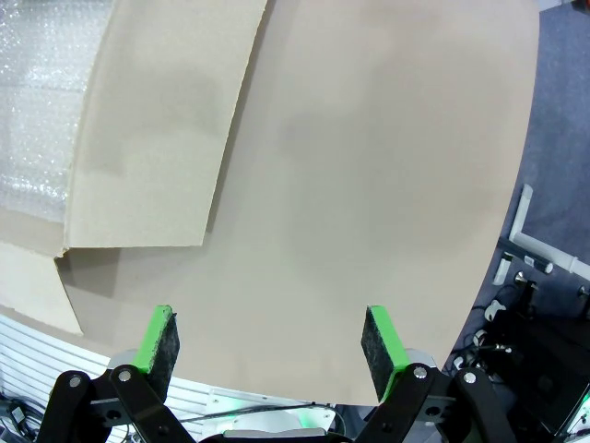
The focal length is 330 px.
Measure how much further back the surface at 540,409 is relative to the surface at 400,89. About 52.1 cm
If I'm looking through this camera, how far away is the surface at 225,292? About 34.4 cm
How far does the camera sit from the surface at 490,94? About 31.5 cm
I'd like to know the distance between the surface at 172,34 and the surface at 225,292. About 25.2 cm
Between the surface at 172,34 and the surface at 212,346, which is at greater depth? The surface at 212,346
